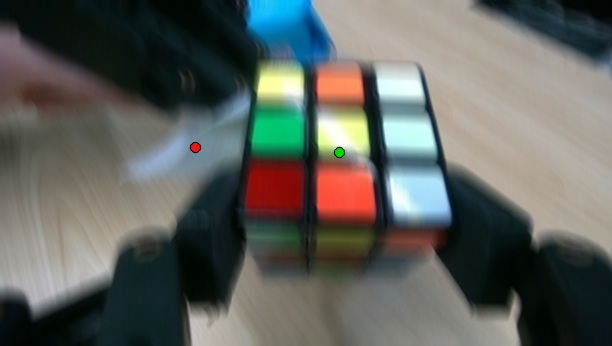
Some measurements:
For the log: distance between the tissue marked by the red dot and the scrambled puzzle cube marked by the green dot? 0.071 metres
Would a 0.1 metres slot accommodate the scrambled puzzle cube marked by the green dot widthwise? yep
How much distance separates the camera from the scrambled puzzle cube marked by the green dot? 0.077 metres
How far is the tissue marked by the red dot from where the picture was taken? 0.125 metres
